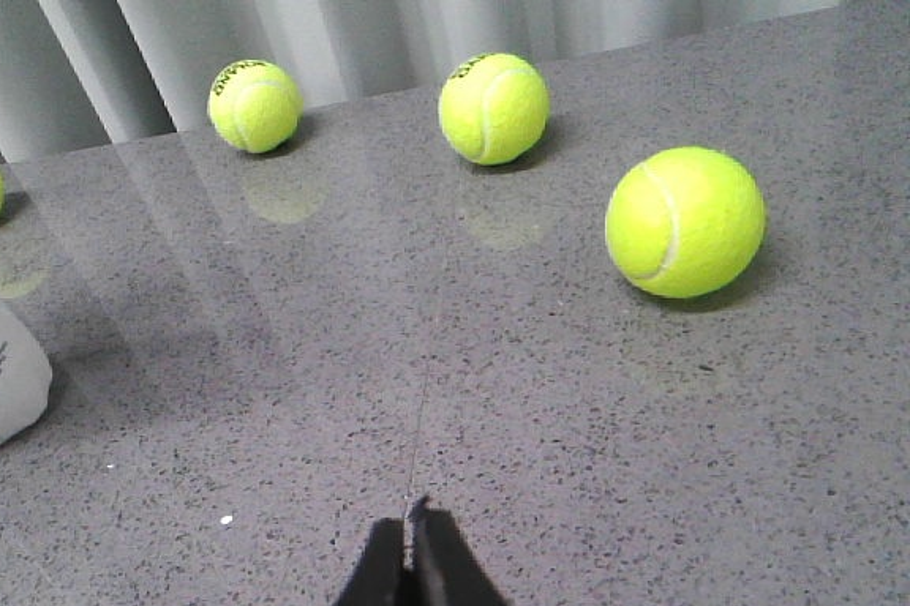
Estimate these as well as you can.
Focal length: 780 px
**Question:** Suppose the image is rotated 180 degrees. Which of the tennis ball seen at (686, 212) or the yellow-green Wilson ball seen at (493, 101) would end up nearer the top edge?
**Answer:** the tennis ball

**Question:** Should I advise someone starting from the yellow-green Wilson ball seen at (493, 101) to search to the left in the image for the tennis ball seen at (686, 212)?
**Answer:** no

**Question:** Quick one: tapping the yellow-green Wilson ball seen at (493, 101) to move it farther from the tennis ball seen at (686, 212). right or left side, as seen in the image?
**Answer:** right

